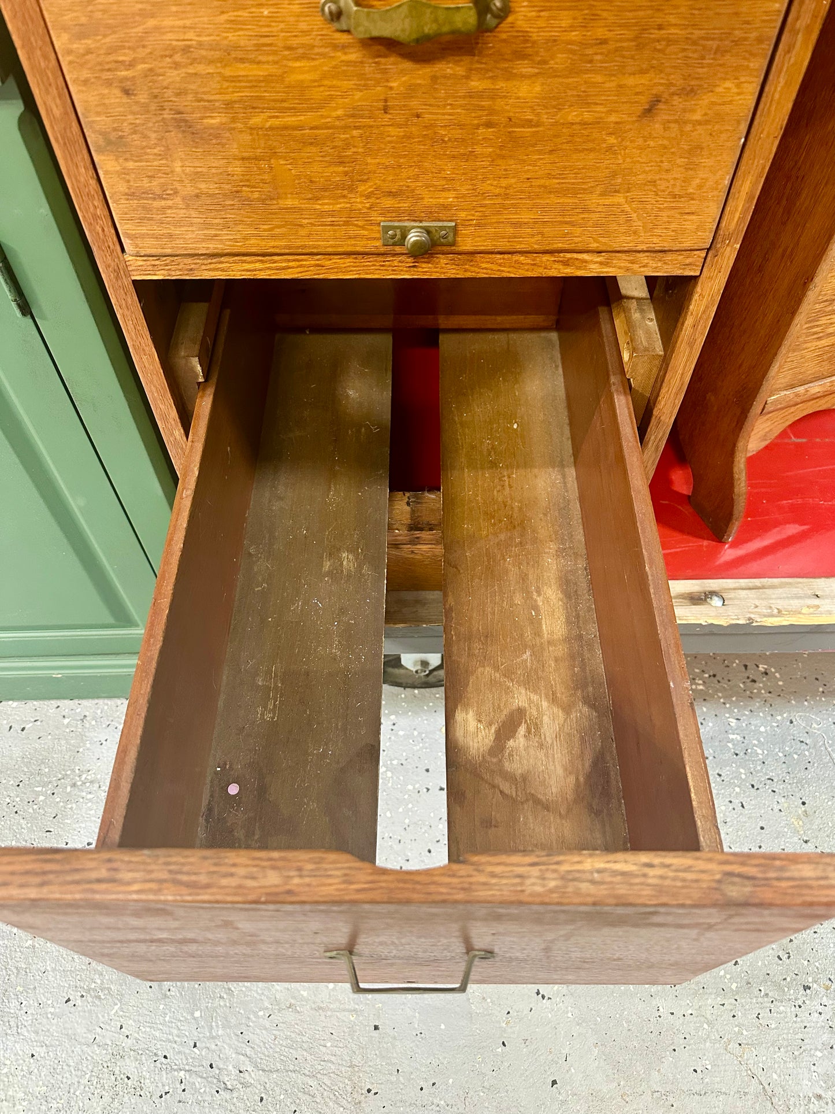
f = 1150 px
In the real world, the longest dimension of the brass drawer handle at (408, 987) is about 105 millimeters.
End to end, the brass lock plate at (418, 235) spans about 49 millimeters.
